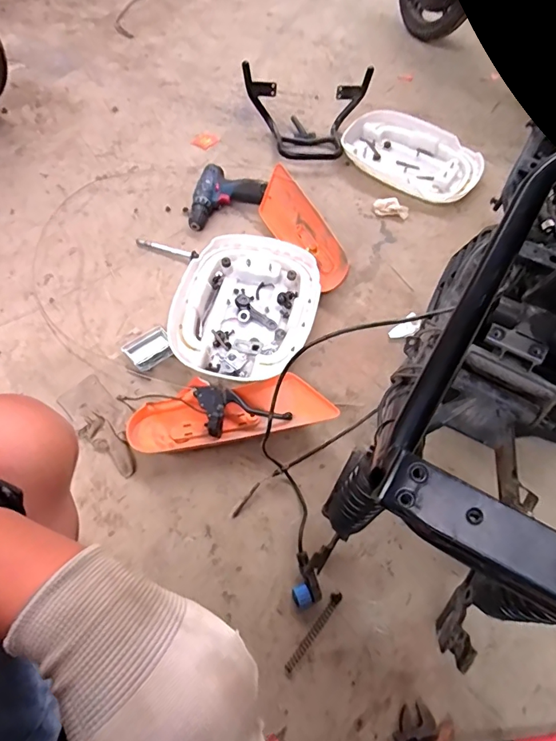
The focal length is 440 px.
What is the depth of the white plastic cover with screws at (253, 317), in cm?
92.6
